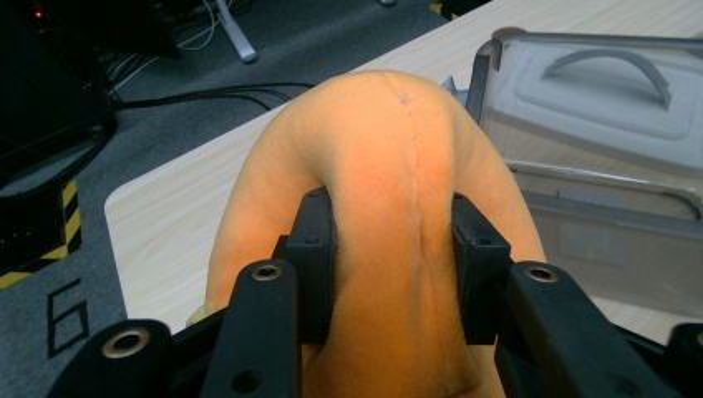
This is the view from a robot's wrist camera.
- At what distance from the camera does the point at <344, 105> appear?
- About 9.3 cm
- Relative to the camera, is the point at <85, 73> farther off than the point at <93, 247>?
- Yep
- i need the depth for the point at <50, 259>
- About 114.7 cm
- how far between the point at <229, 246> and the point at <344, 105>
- About 5.9 cm
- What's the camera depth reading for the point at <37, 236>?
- About 120.3 cm
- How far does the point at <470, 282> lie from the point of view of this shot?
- About 7.8 cm
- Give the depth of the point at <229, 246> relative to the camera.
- About 11.6 cm
